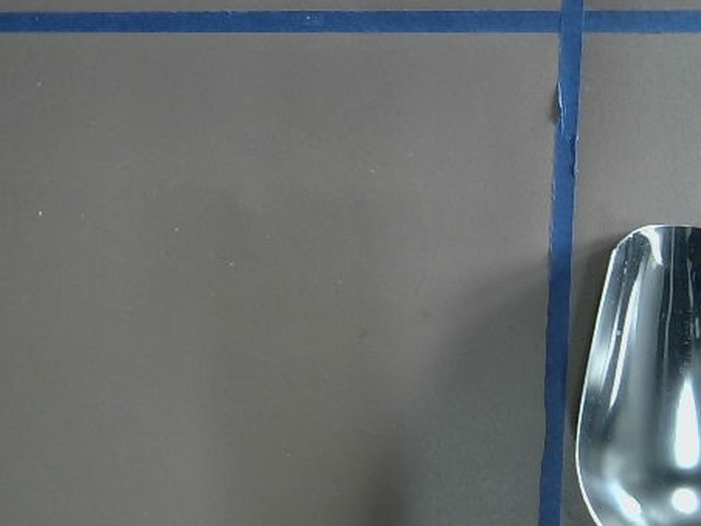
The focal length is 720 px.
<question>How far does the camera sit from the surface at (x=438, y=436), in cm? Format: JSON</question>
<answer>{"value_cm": 34.3}</answer>
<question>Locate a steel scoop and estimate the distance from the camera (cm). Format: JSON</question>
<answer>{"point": [695, 413], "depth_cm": 30.9}</answer>
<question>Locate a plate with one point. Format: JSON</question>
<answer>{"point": null}</answer>
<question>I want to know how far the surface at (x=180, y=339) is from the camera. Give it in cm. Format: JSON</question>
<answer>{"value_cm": 35.7}</answer>
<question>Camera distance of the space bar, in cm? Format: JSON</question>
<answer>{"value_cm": null}</answer>
